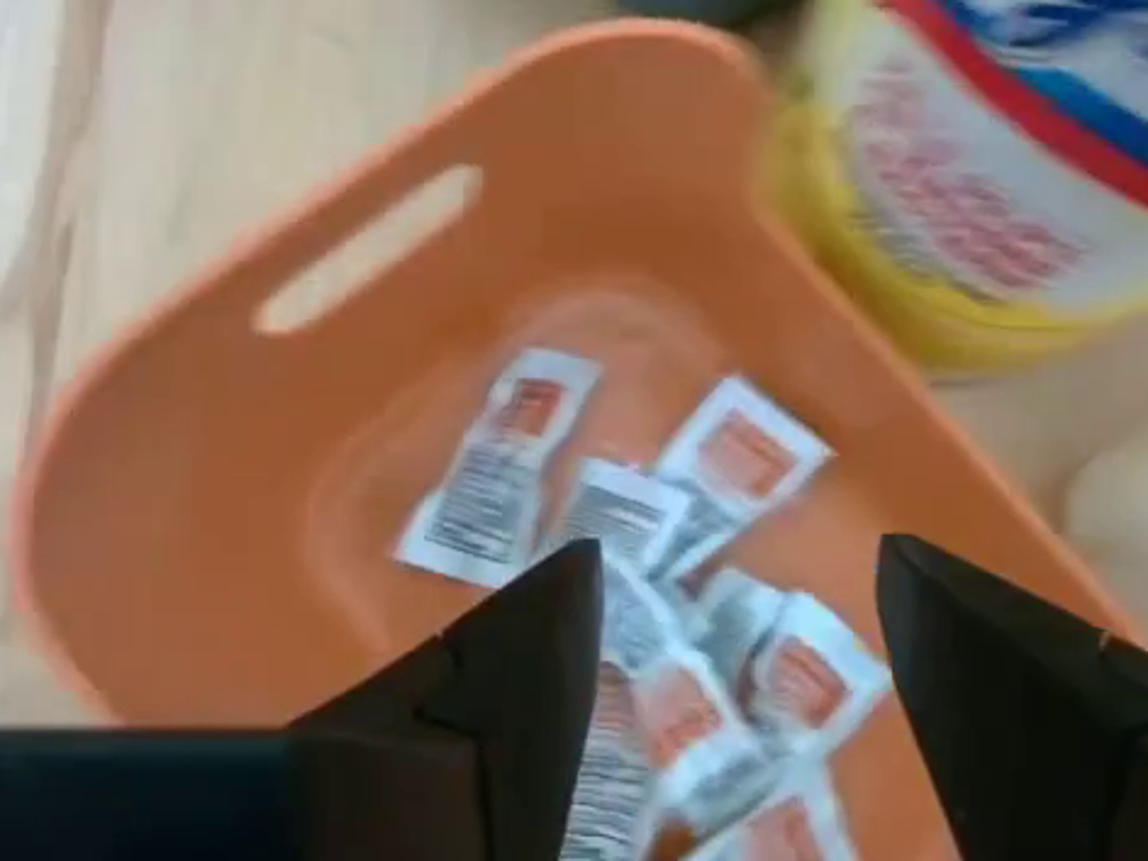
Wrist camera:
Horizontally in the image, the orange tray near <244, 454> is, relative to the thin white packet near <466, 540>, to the left.
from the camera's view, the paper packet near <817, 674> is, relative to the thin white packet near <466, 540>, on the right.
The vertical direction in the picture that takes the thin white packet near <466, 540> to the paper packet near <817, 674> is down.
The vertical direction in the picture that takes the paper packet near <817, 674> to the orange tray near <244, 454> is up.
